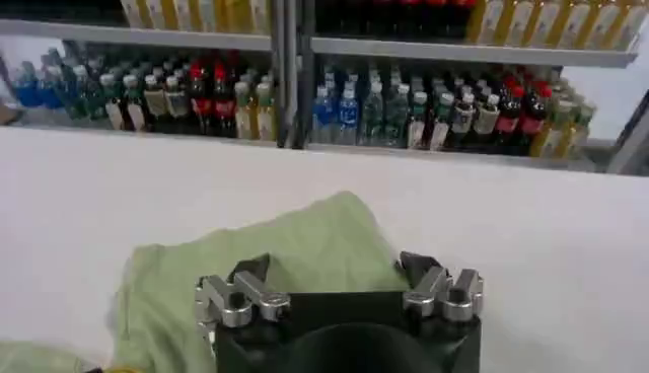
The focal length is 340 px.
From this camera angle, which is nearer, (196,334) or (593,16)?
(196,334)

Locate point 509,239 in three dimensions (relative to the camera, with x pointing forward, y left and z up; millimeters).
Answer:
(251, -136, -35)

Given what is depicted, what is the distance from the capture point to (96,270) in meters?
0.213

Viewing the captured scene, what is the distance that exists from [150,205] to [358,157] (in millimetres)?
185

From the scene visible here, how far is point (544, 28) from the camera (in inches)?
35.05

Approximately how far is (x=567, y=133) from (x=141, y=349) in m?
1.230

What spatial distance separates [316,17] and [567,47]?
69.4cm

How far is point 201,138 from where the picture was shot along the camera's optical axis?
43.93 inches

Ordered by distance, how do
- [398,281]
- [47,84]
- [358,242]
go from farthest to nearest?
[47,84] > [358,242] > [398,281]

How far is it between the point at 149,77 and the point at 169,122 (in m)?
0.146

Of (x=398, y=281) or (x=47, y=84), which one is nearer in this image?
(x=398, y=281)

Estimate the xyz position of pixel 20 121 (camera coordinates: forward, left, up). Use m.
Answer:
(1.120, 1.037, 0.242)

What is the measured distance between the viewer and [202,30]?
0.953m

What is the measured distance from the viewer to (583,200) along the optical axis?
0.291 meters

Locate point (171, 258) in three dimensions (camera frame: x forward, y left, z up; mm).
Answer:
(222, 104, -44)

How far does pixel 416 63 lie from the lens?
3.828ft

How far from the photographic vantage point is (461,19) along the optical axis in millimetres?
913

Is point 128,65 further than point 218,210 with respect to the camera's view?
Yes

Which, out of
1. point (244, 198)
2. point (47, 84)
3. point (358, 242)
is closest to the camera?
point (358, 242)

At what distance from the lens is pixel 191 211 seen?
0.260m

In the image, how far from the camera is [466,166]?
12.84 inches

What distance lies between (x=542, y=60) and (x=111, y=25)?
1.213 m

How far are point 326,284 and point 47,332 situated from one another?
0.155 m
